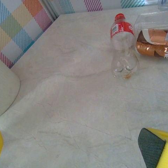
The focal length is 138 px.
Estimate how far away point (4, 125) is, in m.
0.46
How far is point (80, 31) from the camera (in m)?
0.57
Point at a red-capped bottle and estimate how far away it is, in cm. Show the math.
Location: (123, 49)
Edge pixels: (112, 46), (135, 45)
Size in pixels = √((135 − 112)² + (46 − 45)²) = 23 px
True size ≈ 5.4 cm
Depth = focal length × true size ÷ size in pixels = 138 × 5.4 ÷ 23 = 32.4 cm
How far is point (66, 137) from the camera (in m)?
0.32
